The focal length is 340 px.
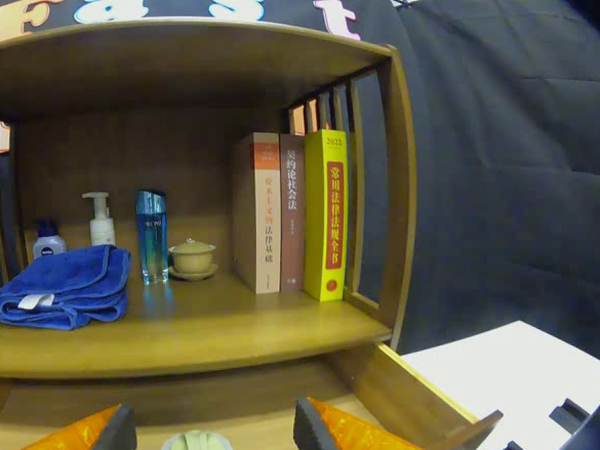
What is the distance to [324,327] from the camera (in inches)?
15.48

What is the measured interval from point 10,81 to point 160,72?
21.0cm

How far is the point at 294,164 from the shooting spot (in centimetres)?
52.4

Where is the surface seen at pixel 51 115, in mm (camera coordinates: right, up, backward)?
(-438, 267, -478)

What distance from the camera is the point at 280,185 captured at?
1.696 feet

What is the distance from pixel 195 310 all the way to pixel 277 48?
41.3cm

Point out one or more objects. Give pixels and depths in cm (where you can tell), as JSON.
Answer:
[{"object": "wooden countertop", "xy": [200, 331], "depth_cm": 35.9}, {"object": "small bottle", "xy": [48, 240], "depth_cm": 47.4}, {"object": "white table", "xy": [512, 377]}, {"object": "lidded cup", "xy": [192, 256], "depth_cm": 54.6}, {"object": "folded blue towel", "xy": [62, 287], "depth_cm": 34.0}, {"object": "pump bottle", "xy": [101, 220], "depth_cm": 52.1}]

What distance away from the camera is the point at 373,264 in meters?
1.115

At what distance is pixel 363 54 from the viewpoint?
0.380 m

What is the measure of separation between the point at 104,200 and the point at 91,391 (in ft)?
1.250

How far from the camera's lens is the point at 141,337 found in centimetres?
32.5

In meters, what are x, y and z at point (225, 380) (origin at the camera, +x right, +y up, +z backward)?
(-0.101, -0.261, -0.433)

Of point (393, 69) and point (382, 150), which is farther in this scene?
point (382, 150)

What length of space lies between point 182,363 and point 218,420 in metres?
0.137

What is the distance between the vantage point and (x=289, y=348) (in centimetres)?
33.3

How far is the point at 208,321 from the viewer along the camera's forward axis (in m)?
0.393

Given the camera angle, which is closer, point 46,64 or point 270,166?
point 46,64

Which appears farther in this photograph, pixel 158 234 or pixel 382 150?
pixel 382 150
